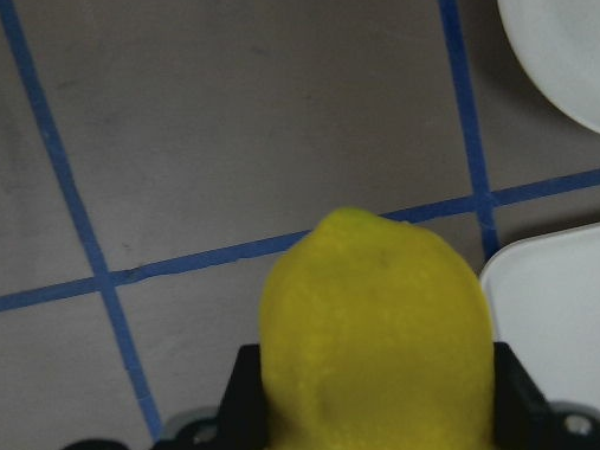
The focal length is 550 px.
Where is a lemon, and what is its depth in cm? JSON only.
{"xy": [375, 320], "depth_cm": 14.0}
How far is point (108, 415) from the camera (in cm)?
36.5
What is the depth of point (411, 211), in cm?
33.2
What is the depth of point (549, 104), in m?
0.32
